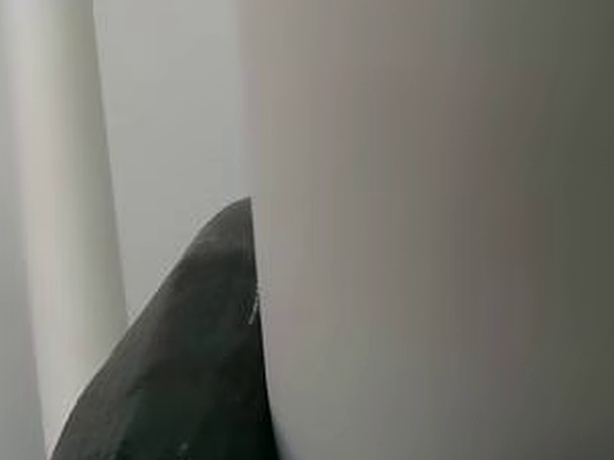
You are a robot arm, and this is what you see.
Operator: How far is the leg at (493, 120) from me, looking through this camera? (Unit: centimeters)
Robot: 5.4 centimeters.
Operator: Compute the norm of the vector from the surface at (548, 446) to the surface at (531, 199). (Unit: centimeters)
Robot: 1.7 centimeters.
